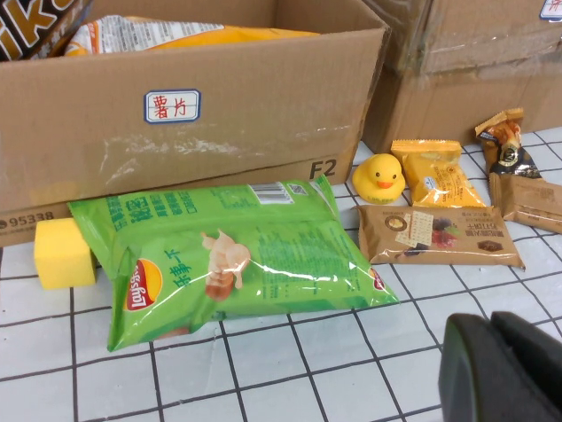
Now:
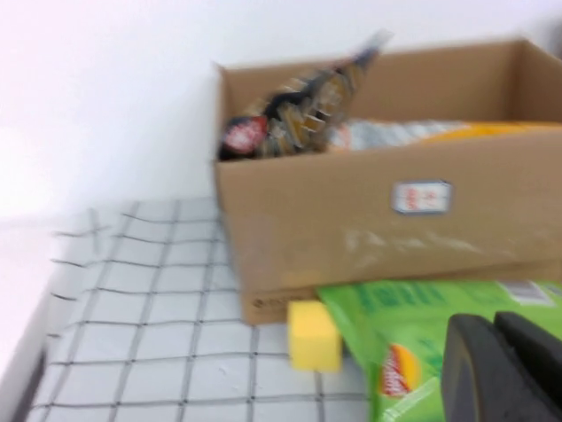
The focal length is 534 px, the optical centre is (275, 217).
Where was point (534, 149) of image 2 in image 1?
[277, 58]
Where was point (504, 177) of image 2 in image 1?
[251, 86]
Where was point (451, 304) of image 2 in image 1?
[202, 212]
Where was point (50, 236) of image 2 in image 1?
out of view
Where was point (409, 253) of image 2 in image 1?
[165, 163]
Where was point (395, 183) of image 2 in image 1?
[142, 92]
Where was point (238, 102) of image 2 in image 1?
out of view
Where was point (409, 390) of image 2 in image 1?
[151, 303]
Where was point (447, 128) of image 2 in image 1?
[202, 29]
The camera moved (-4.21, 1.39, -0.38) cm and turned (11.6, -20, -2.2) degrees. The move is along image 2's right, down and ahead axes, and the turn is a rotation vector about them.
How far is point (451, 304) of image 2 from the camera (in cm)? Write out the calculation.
Match in image 1: (202, 212)
Lens distortion: small
Corrected for the turn = (202, 212) rotated by (-11.6, 20, 2.2) degrees = (390, 324)
Parallax in x = 390 - 451 = -61 px
Pixels from centre = 390 - 275 = 115 px
Depth = (focal length * move right - pixels from centre * move ahead) / parallax = (534 * (-4.21) - 115 * (-0.38)) / (-61) = (-2248.14 - (-43.7)) / (-61) = -2204.44 / (-61) = 36.1 cm
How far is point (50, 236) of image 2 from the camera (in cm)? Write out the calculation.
Match in image 1: out of view, so can't triangulate
Estimated depth ≈ 59.8 cm
